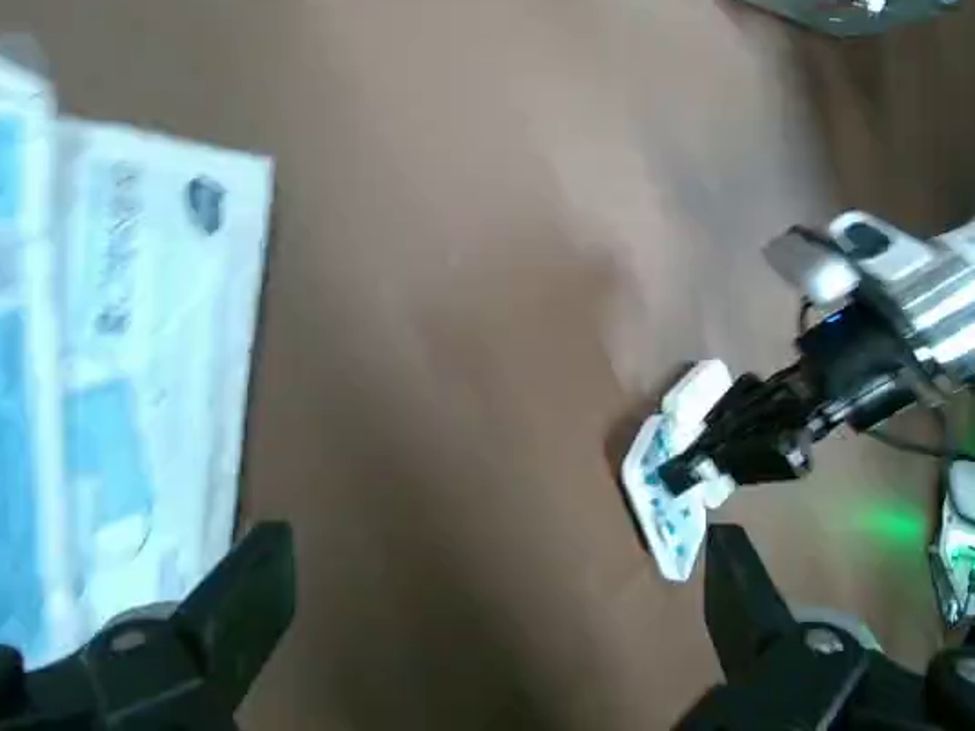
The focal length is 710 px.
Query: how far ahead of the gripper tips is the box near (679, 528) along its axis
Result: The approach-axis offset between the TCP and the box near (679, 528) is 0.369 m.
Query: teleop check: sideways distance from claw to the box near (679, 528)?
Result: In the left-right direction, the box near (679, 528) is displaced from the claw by 0.108 m right.
